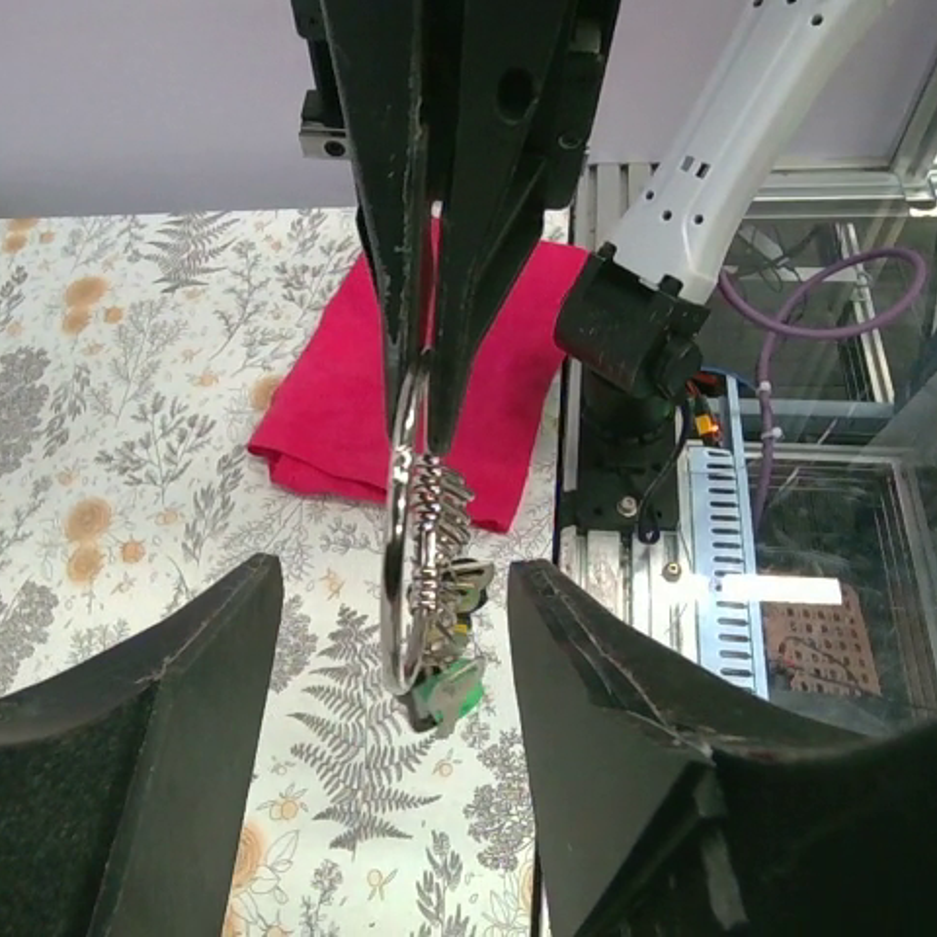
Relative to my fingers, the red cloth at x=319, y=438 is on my left.
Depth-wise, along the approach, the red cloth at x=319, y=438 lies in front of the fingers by 12.7 inches.
